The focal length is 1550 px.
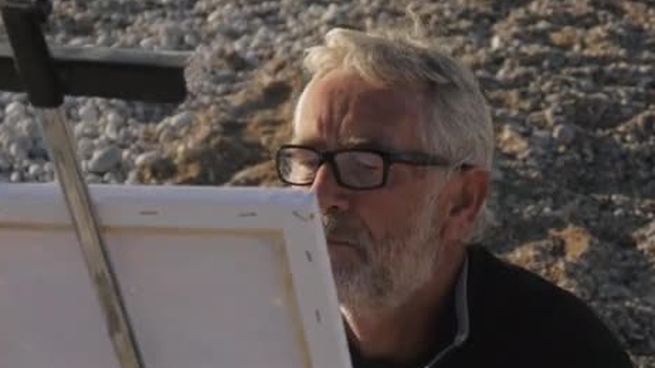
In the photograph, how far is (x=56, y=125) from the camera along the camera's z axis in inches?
59.1

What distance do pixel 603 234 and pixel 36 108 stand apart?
346cm

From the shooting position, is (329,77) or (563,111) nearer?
(329,77)

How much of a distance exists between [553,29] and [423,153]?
3.51m

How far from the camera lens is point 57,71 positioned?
4.97 ft

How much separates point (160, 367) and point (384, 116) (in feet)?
2.94

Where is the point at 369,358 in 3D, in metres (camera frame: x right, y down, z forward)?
(0.07, 0.30, 2.65)

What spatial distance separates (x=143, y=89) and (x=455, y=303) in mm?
1238

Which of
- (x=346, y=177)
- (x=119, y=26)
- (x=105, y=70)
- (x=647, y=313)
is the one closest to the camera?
(x=105, y=70)

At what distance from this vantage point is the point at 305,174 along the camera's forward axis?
248 centimetres

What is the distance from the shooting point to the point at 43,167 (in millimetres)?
5427

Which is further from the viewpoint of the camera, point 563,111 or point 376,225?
point 563,111

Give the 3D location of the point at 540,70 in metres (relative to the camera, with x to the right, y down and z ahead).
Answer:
(0.78, -0.42, 5.65)

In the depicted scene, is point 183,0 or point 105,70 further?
point 183,0

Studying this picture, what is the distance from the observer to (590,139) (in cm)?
522

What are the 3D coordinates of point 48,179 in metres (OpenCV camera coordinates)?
(-0.98, -0.02, 5.41)

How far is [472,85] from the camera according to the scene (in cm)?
268

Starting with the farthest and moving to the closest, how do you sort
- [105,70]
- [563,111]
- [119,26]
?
[119,26]
[563,111]
[105,70]

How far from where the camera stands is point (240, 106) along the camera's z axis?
5.64 m

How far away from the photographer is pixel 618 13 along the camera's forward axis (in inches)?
235

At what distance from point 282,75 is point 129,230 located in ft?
14.0

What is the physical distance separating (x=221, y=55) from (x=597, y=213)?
181 centimetres

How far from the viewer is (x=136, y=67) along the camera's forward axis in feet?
4.88
